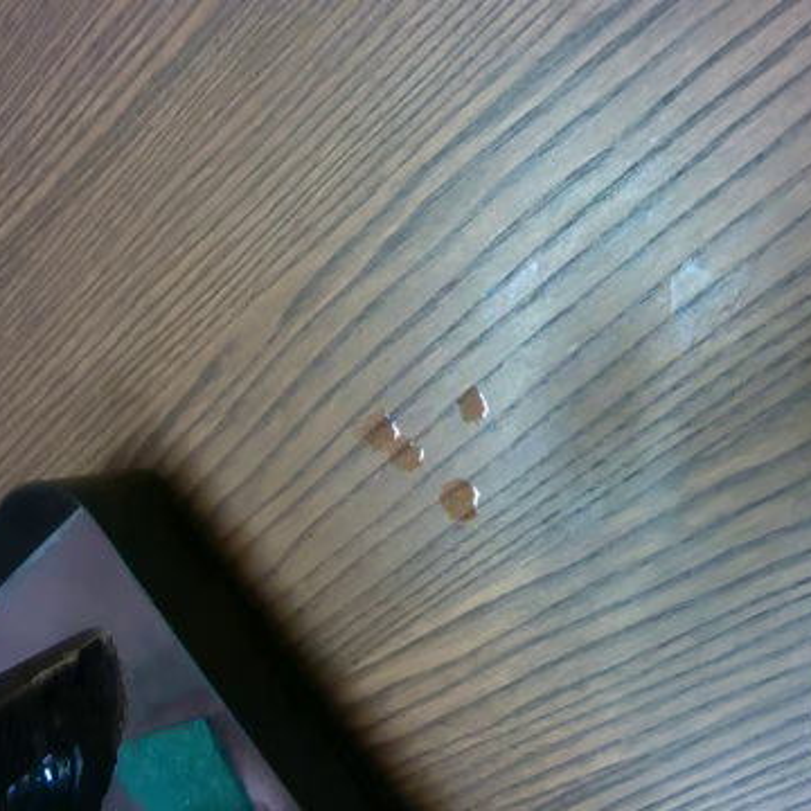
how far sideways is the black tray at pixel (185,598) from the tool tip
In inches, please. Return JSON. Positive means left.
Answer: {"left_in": 3.8}
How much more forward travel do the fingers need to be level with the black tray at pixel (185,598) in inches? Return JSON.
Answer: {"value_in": 4.9}
